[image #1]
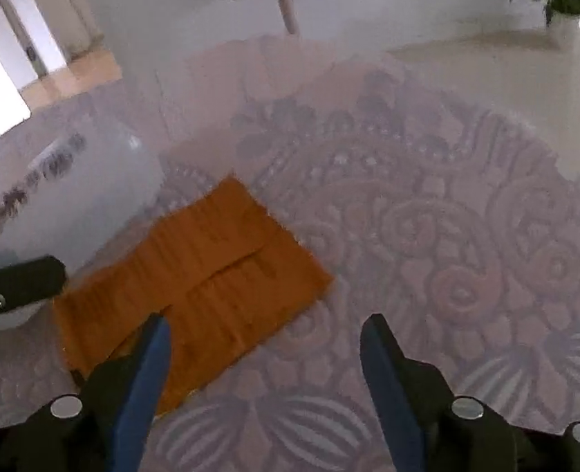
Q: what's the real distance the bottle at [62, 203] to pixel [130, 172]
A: That's roughly 1.4 inches.
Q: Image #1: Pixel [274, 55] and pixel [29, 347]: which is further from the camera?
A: pixel [274, 55]
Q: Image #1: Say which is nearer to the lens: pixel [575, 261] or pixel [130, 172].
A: Pixel [575, 261] sits closer.
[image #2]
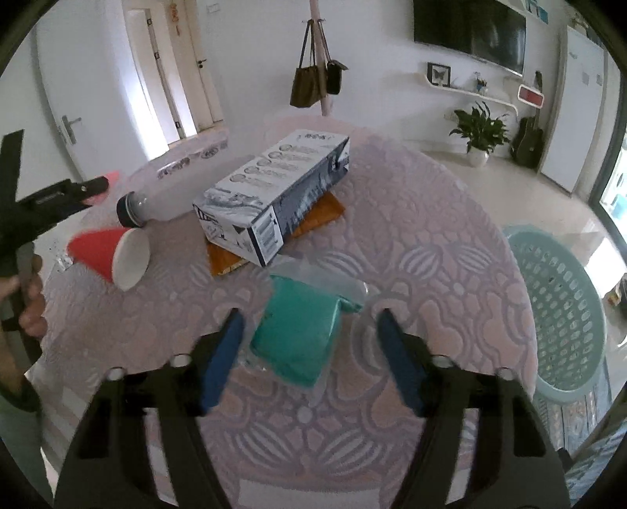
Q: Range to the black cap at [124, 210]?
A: Roughly 7.3 inches.
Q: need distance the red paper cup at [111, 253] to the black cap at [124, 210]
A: About 2.6 inches apart.
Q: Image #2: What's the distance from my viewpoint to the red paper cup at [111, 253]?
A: Looks like 5.7 inches.
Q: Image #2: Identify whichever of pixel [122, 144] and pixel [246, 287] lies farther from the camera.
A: Pixel [122, 144] lies farther out.
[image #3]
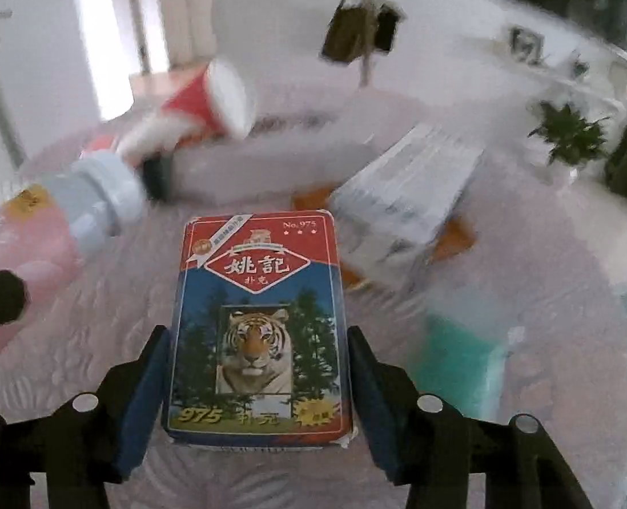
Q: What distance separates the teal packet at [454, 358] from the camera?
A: About 5.8 inches from the camera.
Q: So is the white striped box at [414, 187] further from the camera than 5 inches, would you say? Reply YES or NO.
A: YES
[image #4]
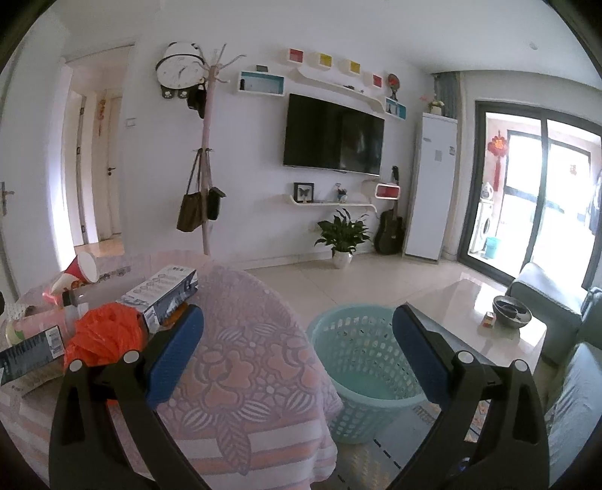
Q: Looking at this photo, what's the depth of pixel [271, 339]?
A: I'd say 10.3 inches.
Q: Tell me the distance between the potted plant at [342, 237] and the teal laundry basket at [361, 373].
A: The distance is about 63.1 inches.
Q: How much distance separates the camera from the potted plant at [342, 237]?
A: Approximately 80.7 inches.
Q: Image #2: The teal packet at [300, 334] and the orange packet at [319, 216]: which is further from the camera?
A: The orange packet is farther.
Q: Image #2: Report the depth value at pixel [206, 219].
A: That's 5.7 inches.
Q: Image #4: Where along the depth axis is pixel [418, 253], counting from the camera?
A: Looks like 98.0 inches.
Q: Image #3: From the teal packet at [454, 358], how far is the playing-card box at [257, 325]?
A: approx 3.7 inches
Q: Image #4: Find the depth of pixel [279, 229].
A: About 79.3 inches from the camera.
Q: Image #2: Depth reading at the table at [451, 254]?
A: Looks like 5.9 inches.
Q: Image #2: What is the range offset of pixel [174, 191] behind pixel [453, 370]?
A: Approximately 4.8 inches.
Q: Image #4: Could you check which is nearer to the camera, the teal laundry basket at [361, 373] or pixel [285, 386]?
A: I'd say pixel [285, 386].
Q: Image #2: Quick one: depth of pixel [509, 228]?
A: Somewhere near 10.4 inches.
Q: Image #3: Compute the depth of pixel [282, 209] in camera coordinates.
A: Maybe 9.4 inches.
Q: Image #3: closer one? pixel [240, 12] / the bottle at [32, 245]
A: That would be the bottle at [32, 245].
